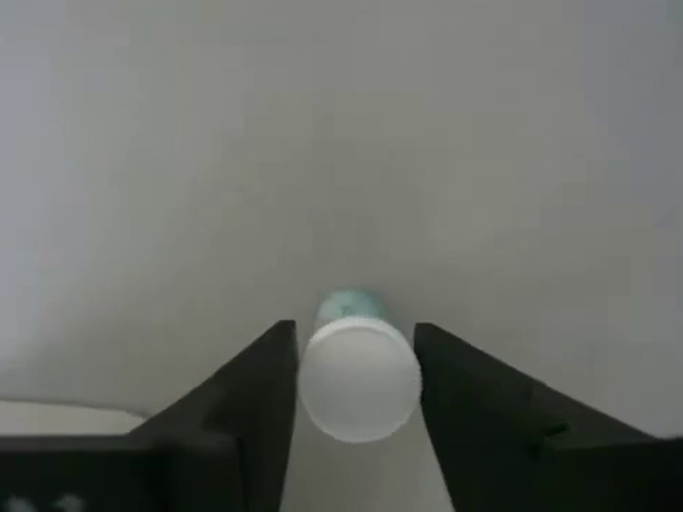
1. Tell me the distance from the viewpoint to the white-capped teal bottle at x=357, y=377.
approx. 9.5 cm
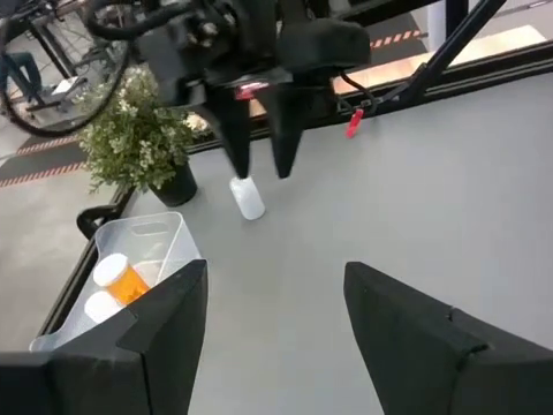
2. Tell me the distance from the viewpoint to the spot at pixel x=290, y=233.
approx. 48.8 cm
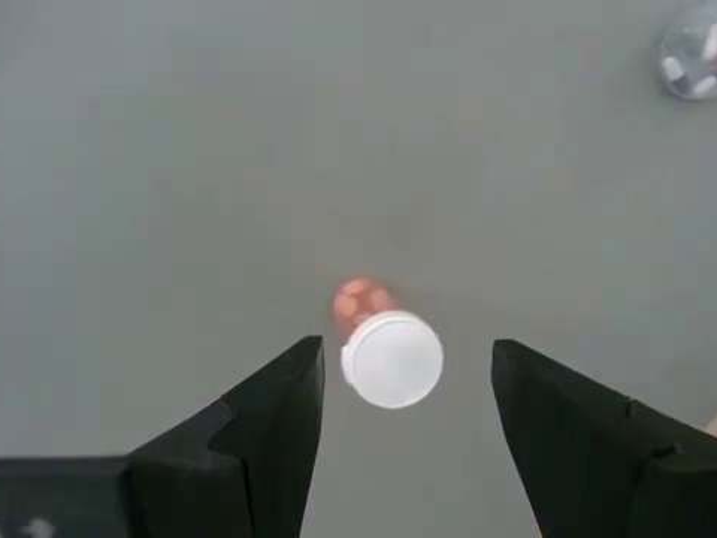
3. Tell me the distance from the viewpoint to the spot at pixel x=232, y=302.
approx. 17.9 cm
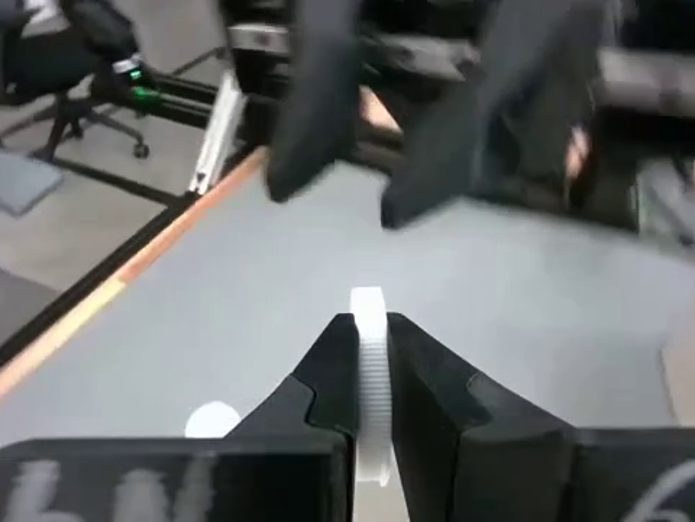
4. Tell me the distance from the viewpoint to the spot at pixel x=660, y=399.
approx. 32.7 cm
